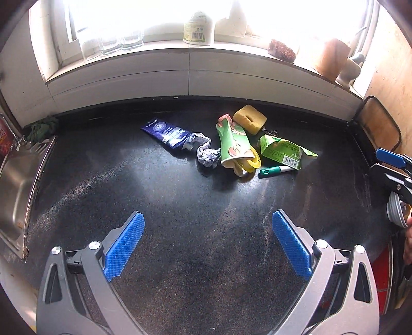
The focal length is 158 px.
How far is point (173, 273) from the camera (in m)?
0.204
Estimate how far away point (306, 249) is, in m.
0.063
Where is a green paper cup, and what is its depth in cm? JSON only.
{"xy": [232, 144], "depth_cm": 26.9}
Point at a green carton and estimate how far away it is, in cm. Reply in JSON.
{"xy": [286, 150], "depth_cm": 31.7}
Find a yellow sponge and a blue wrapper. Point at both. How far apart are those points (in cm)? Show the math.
Yellow sponge: pixel (250, 119), depth ≈ 33.7 cm
Blue wrapper: pixel (165, 131), depth ≈ 33.9 cm
Difference across the image ≈ 19.4 cm
Depth difference = 33.9 - 33.7 = 0.2 cm
Distance = sqrt(difference across the image^2 + depth difference^2) = sqrt(19.4^2 + 0.2^2) = 19.4 cm
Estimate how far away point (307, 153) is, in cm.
29.3
